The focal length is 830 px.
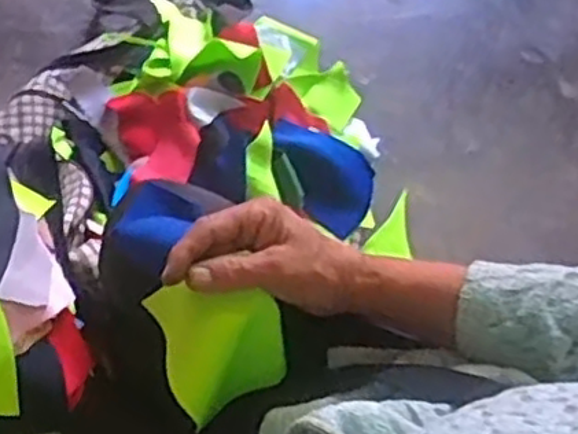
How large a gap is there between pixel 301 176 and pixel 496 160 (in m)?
0.302

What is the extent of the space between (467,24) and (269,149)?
0.439 meters

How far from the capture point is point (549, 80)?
1.264m

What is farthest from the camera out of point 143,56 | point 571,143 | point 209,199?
point 571,143

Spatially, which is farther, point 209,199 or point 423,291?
point 209,199

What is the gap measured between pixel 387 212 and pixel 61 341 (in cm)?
65.4

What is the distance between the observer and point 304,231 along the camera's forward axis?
20.56 inches

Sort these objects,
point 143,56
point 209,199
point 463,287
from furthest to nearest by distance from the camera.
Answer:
1. point 143,56
2. point 209,199
3. point 463,287

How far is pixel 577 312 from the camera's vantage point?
508 mm

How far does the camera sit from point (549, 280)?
0.521 meters

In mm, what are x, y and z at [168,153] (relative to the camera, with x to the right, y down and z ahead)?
(-149, -79, 1021)

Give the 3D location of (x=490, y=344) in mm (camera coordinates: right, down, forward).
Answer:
(116, 76, 529)

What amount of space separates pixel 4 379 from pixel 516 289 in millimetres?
315

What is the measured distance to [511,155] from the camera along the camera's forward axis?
1.201 metres

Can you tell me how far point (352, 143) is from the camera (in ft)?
3.640

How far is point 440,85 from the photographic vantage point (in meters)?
1.227

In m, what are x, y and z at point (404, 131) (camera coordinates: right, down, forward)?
(0.148, -0.115, 1.182)

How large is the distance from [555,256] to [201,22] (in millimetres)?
546

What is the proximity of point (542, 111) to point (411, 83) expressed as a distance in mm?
181

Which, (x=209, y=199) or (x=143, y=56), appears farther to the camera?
(x=143, y=56)

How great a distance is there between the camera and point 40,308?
20.78 inches

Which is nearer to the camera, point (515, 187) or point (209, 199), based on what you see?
point (209, 199)

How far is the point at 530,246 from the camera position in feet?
3.720
